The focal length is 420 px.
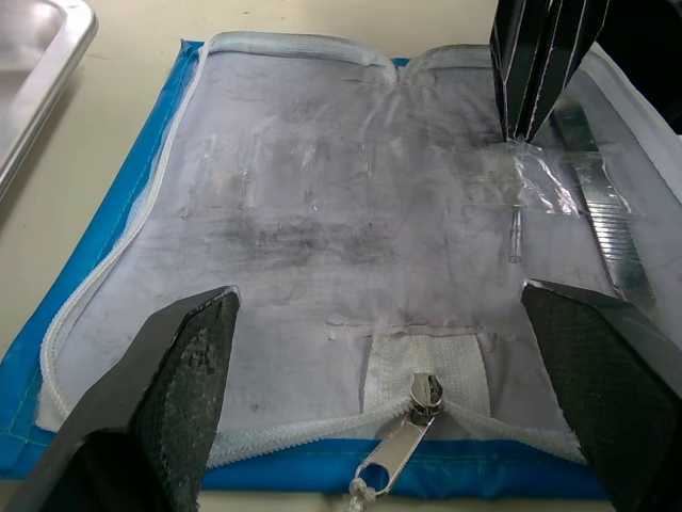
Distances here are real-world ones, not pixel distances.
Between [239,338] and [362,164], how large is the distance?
0.068m

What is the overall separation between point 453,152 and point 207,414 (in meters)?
0.108

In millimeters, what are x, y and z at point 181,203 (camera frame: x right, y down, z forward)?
(-47, -15, 124)

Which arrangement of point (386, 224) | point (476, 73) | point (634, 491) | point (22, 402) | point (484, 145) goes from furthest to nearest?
point (476, 73) > point (484, 145) > point (386, 224) > point (22, 402) > point (634, 491)

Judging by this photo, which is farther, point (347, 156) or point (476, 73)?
point (476, 73)

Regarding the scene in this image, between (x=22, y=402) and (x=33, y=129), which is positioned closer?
(x=22, y=402)

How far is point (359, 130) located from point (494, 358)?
8.9 cm

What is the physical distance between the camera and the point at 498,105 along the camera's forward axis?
148mm

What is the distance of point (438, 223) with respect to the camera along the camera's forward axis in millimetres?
120

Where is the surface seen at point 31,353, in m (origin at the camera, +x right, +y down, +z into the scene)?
(-0.071, 0.023, 0.095)

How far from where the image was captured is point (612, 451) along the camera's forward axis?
0.220ft

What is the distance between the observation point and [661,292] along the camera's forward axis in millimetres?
106

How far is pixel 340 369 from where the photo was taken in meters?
0.093

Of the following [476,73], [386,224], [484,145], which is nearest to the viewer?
[386,224]

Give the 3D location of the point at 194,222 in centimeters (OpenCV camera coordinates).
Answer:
(-4.2, -0.9, 12.0)

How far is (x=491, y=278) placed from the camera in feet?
0.355

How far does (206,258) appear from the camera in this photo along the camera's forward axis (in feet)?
0.368

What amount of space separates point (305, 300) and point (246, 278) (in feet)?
0.055

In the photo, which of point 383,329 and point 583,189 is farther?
point 583,189

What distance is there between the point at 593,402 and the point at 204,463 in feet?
0.229

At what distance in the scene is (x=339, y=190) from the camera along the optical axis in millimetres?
127

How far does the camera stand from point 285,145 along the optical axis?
5.54 inches
